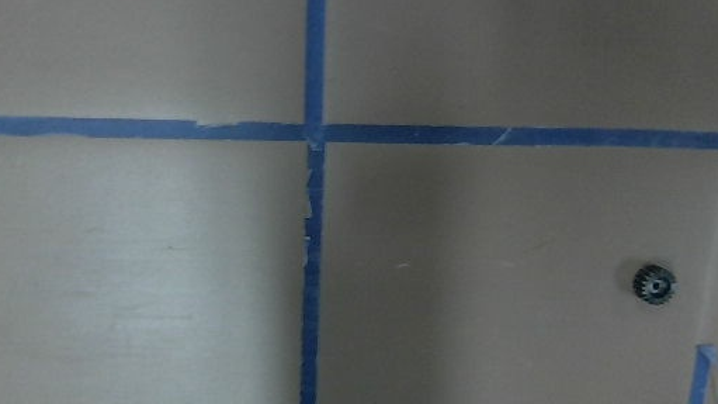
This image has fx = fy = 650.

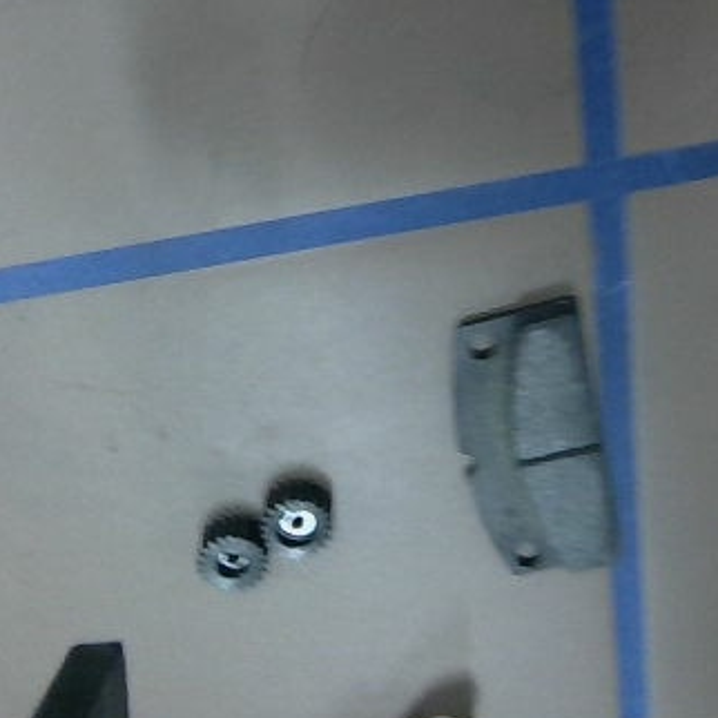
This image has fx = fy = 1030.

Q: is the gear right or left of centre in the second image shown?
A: left
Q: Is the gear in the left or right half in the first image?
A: right
